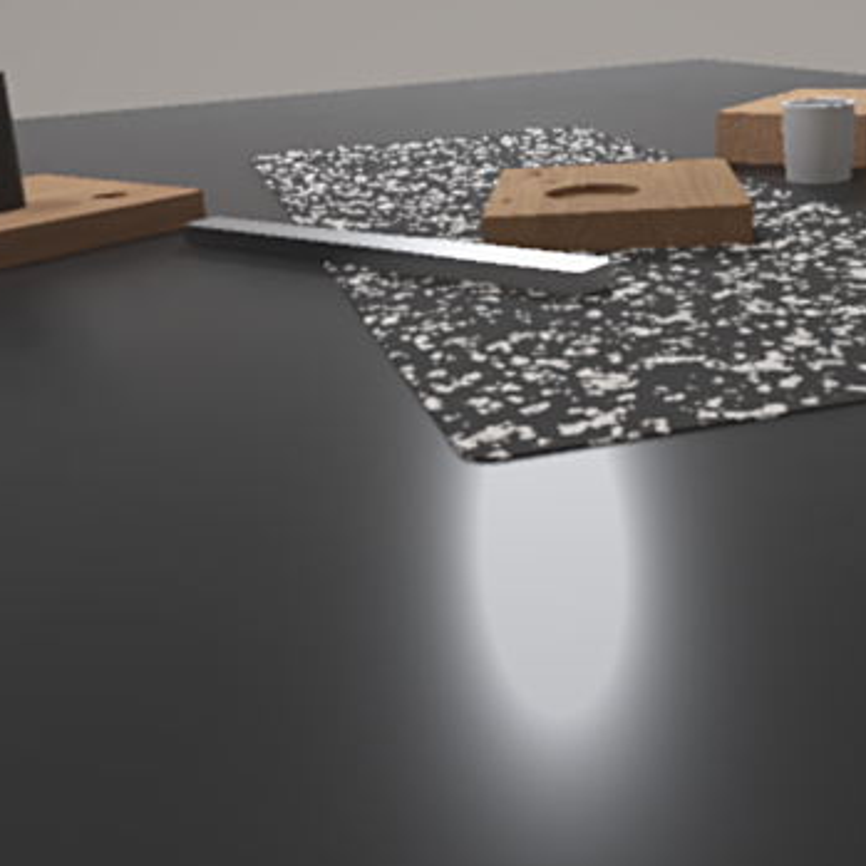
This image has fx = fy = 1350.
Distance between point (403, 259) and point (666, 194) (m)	0.111
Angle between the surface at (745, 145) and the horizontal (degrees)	90
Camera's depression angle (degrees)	19
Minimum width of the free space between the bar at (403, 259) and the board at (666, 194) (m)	0.017
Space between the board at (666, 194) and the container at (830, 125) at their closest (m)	0.039
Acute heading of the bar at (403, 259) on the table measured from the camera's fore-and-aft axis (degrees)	45
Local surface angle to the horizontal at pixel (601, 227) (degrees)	90
